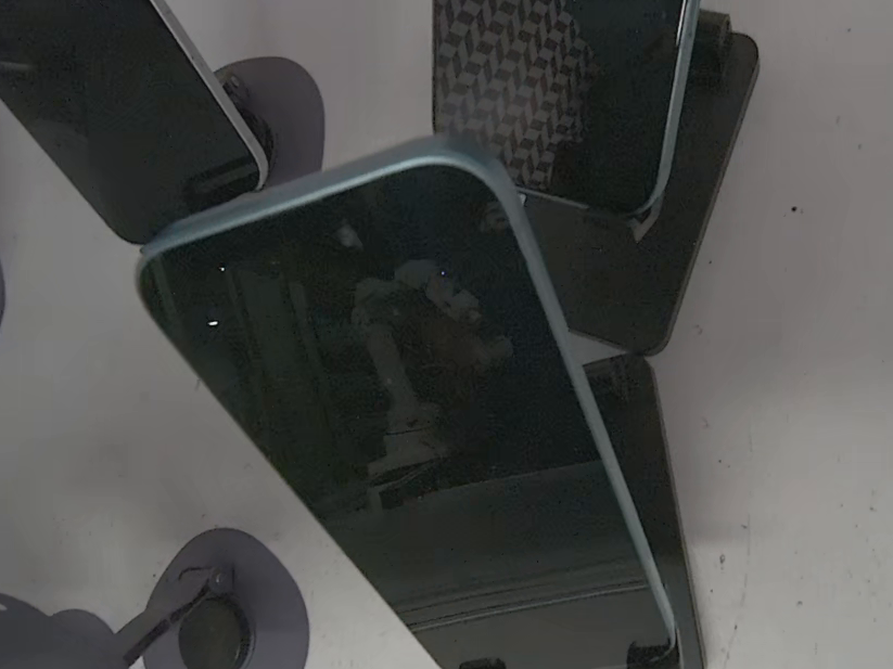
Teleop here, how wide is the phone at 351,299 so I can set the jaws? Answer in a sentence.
The physical width of the phone at 351,299 comes out to 6.8cm.
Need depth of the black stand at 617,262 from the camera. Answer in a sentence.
The black stand at 617,262 is at a depth of 27.3cm.
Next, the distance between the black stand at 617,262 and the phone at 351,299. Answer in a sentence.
The Euclidean distance from the black stand at 617,262 to the phone at 351,299 measures 16.1cm.
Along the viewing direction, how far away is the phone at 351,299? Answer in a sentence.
The camera sees the phone at 351,299 at a depth of 13.2cm.
